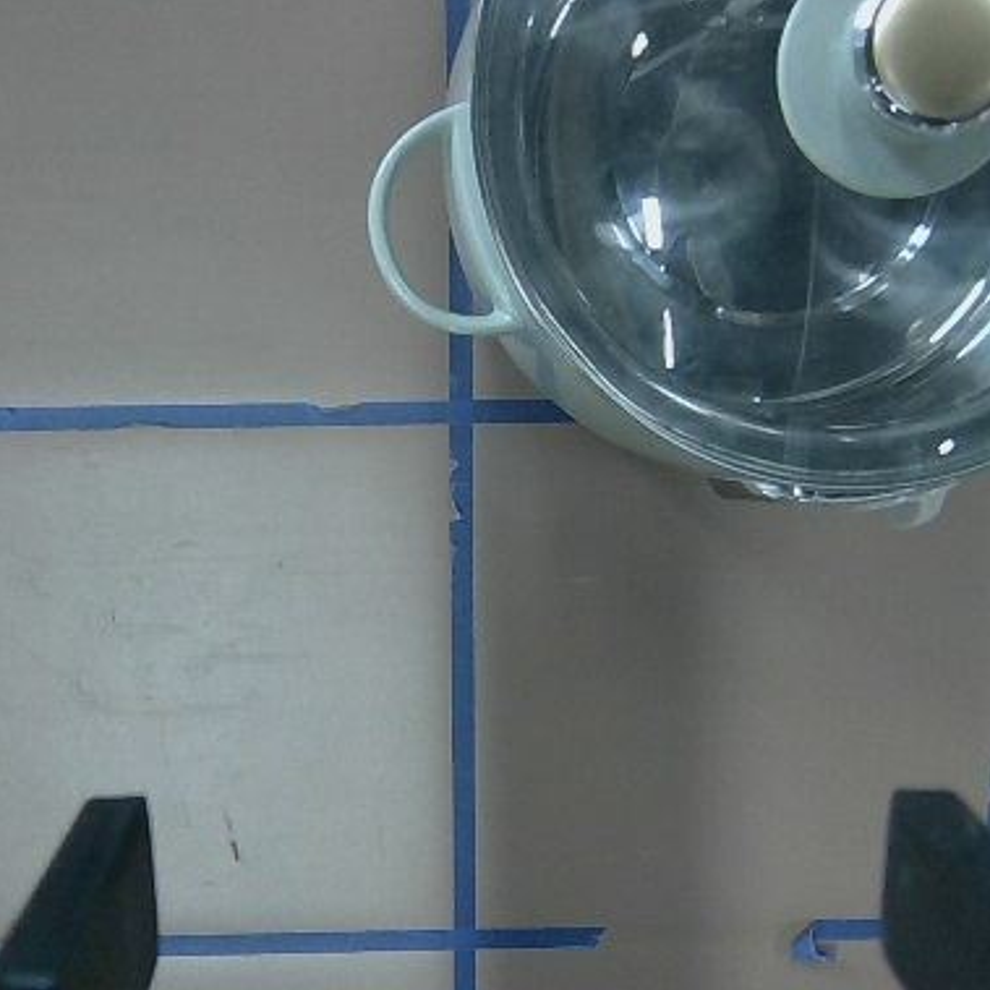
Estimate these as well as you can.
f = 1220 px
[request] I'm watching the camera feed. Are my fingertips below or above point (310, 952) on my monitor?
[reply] Above
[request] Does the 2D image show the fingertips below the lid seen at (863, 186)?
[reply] Yes
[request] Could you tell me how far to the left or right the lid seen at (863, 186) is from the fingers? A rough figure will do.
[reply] Right 10 cm
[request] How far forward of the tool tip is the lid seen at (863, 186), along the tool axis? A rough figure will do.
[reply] 20 cm
